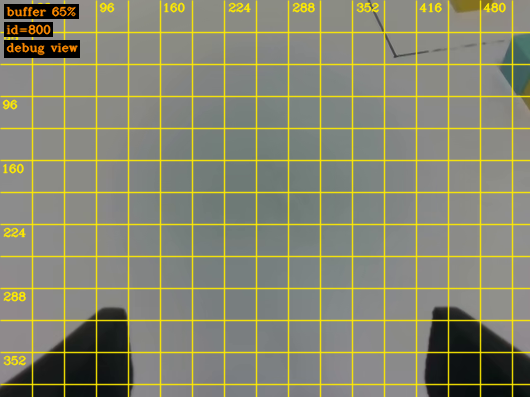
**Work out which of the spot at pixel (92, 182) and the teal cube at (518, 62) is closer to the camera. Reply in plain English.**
It's the spot at pixel (92, 182).

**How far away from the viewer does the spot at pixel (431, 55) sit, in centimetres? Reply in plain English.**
I'd estimate 52.1 centimeters.

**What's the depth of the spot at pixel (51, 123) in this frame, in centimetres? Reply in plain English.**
About 46.1 centimeters from the camera.

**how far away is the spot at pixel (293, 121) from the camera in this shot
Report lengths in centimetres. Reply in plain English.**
Approximately 46.7 centimeters.

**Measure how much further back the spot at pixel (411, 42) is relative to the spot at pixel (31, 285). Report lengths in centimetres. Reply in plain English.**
Looks like 16.3 centimeters.

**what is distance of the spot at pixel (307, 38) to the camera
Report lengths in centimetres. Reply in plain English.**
It's about 53.4 centimeters away.

